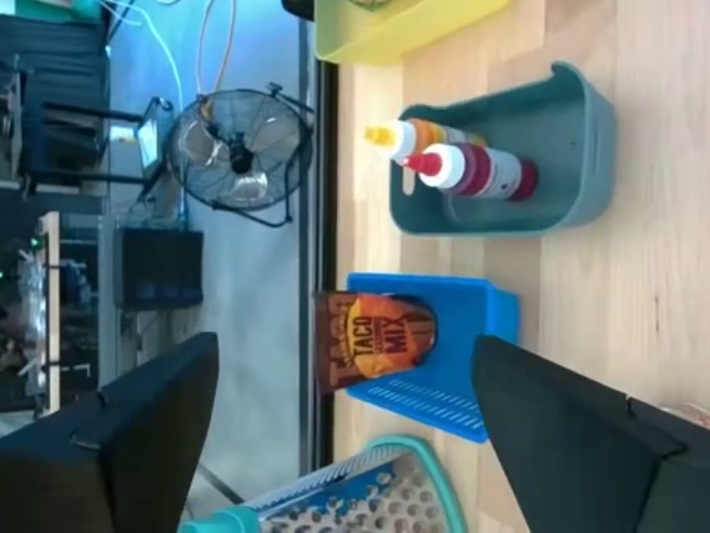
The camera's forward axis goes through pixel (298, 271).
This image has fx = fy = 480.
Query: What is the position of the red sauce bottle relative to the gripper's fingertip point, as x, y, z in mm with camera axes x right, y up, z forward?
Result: (109, 86, 203)
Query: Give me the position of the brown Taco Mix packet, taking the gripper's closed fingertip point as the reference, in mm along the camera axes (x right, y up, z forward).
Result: (55, -38, 291)
